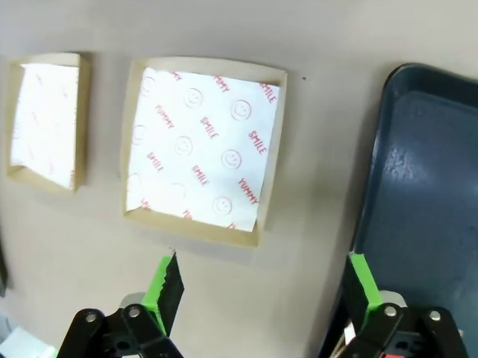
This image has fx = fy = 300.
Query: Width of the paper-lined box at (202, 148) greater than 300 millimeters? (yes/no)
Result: No
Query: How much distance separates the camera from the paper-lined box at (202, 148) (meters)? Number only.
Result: 0.262
